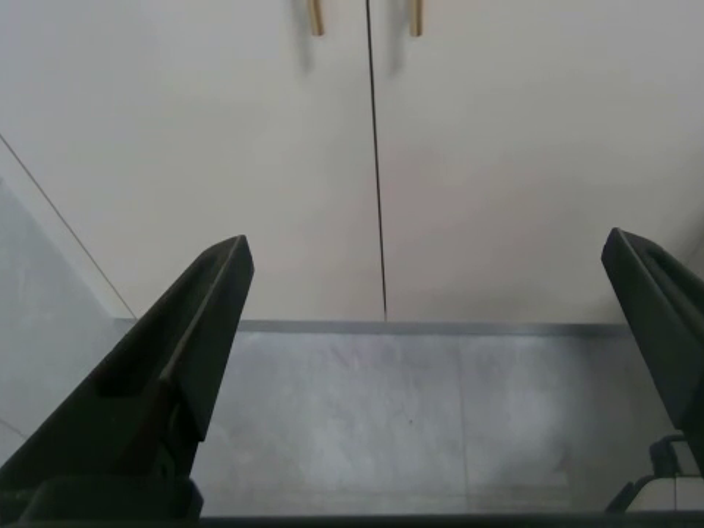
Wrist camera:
What's the straight distance from the spot at pixel (379, 24) over to the spot at pixel (376, 134) (cm)? Roughly is fine.
10 cm
Need depth of the spot at pixel (376, 134) from the camera. Measure in cm. Roughly is fine.
46 cm
I'm wondering how far the spot at pixel (509, 223) is from the spot at pixel (553, 128). Measure in cm. Roughly is fine.
12 cm
The spot at pixel (307, 332) is it farther from camera than the spot at pixel (509, 223)?
Yes
What's the z-distance of the spot at pixel (575, 232) from the camera (cm)? Roughly is fine.
53 cm
